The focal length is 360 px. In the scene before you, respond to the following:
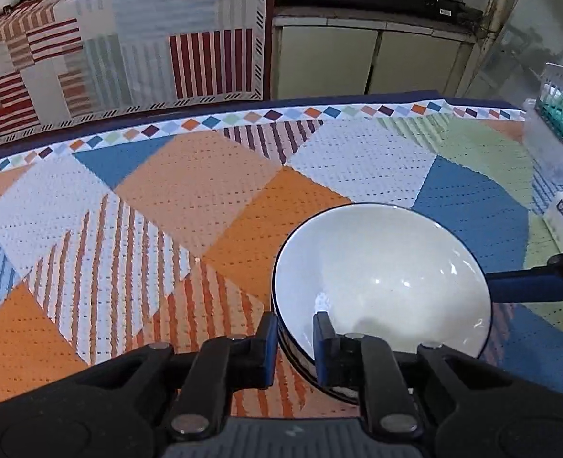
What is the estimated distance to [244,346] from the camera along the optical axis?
0.102m

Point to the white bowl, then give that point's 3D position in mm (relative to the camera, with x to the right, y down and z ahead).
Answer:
[383,281], at (58, 30, 195)

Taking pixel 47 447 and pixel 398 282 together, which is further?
pixel 398 282

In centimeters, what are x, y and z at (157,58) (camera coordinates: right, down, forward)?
(-37.5, -51.4, 94.6)

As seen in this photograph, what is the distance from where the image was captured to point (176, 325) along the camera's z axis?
0.781 feet

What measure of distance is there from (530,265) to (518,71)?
36.18 inches

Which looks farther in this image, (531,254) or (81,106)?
(81,106)

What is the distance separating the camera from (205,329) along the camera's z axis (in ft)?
0.778

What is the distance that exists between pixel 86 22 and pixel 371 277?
1.056 metres

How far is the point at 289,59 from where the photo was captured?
3.436 feet

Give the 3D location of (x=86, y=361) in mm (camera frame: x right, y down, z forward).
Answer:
(-141, 94, 216)

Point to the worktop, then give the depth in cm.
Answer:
(192, 190), 31.2 cm

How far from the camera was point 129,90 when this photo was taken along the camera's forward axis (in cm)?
100.7

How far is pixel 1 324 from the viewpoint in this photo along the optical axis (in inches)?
8.81

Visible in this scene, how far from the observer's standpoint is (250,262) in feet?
0.888

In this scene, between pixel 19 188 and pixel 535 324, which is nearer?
pixel 535 324

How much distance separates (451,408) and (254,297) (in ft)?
0.654

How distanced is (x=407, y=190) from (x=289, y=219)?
117 mm

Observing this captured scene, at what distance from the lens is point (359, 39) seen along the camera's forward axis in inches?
39.89
